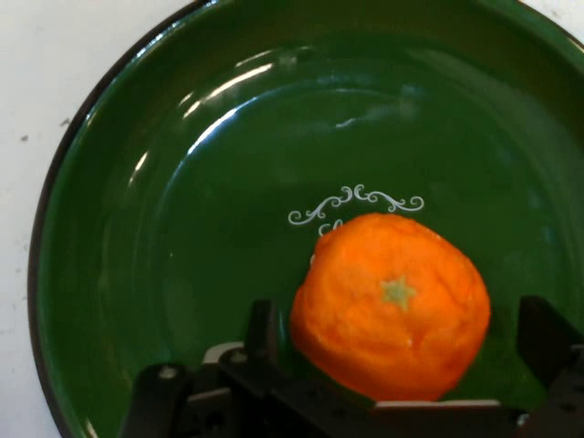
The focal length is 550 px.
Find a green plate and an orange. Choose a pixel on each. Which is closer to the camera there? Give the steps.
Green plate: pixel (119, 227), depth ≈ 21.5 cm
Orange: pixel (391, 306), depth ≈ 16.5 cm
Comparison: 16.5 < 21.5
Closer to the camera: orange
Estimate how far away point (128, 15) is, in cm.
24.5
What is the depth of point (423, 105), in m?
0.227
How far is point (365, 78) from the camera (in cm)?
22.9
